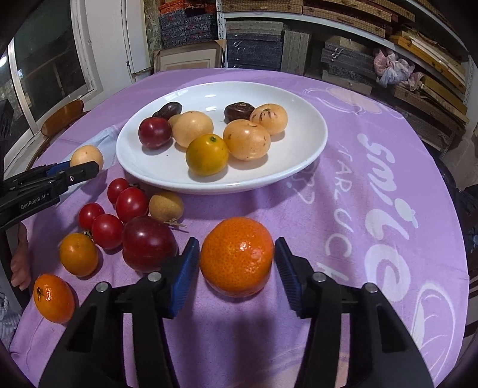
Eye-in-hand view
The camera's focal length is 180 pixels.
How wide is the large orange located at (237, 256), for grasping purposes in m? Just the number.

0.044

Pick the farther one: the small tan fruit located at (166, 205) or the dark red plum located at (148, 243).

small tan fruit

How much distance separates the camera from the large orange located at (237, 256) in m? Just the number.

0.097

